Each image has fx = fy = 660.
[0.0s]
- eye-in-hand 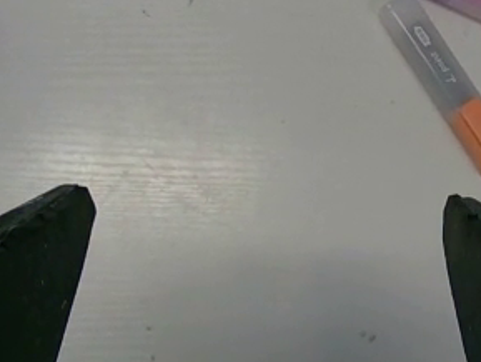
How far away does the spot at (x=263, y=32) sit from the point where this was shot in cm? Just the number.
36.8
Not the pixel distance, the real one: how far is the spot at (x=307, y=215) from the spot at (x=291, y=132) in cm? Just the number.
4.7
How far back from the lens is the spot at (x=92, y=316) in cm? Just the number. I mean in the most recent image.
35.6
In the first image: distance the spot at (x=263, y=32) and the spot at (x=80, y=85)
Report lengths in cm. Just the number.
10.6
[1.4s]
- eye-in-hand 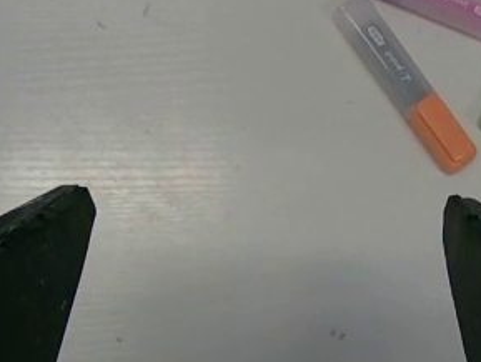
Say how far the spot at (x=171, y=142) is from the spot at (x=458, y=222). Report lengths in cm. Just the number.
24.8
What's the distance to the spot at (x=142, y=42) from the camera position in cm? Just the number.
37.0
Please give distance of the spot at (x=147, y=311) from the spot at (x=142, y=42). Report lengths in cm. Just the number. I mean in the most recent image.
14.8
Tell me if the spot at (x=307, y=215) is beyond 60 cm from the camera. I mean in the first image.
No
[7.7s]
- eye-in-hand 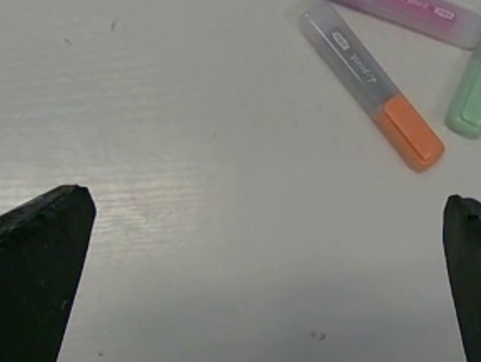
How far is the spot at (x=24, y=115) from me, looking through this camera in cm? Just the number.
36.8
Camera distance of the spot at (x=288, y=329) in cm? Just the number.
36.8
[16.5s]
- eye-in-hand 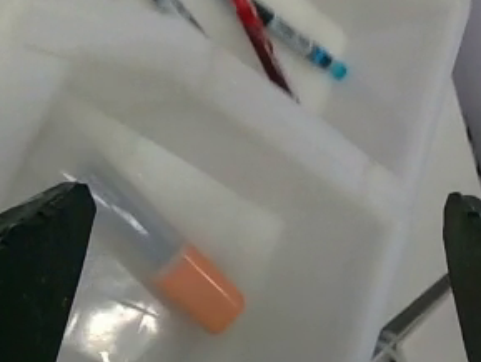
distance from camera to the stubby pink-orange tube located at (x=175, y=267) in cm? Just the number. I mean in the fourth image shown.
30.1
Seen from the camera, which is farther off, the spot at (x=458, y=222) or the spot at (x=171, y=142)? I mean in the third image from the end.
spot at (x=171, y=142)
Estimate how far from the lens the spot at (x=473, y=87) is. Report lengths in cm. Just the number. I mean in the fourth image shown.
49.2
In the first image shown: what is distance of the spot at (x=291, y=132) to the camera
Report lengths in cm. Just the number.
36.4
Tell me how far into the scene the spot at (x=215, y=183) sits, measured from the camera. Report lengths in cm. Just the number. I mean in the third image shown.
37.3
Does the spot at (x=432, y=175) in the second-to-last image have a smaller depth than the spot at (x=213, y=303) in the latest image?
No
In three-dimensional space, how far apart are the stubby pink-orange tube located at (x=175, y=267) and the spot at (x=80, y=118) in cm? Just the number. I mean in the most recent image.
7.8
